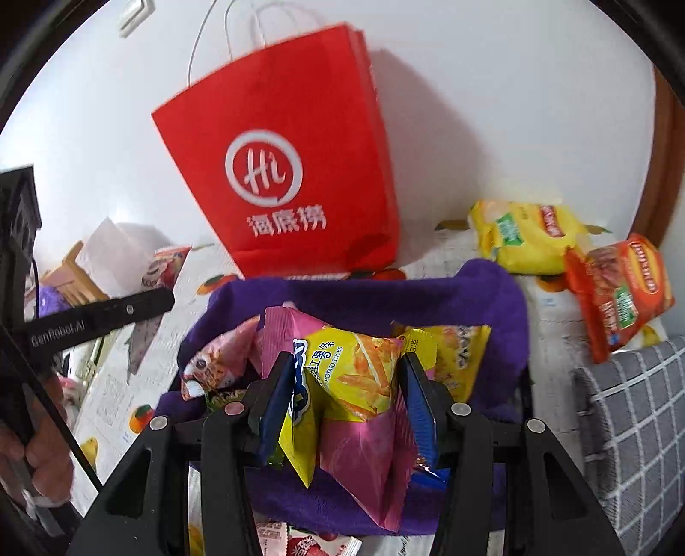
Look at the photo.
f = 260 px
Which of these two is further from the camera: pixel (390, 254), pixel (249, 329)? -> pixel (390, 254)
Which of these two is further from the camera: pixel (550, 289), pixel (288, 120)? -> pixel (550, 289)
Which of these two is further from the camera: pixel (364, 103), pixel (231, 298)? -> pixel (231, 298)
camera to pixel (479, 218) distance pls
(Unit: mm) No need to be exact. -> 289 millimeters
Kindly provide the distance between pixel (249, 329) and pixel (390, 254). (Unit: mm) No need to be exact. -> 174 millimeters
